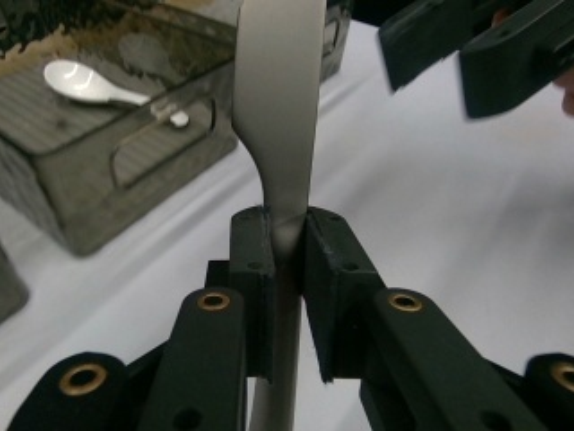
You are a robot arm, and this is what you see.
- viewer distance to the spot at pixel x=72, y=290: 20.4 cm.
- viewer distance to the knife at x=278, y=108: 8.6 cm.
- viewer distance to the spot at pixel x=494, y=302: 23.5 cm.
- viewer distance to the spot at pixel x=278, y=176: 9.2 cm.
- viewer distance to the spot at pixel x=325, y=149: 31.9 cm.
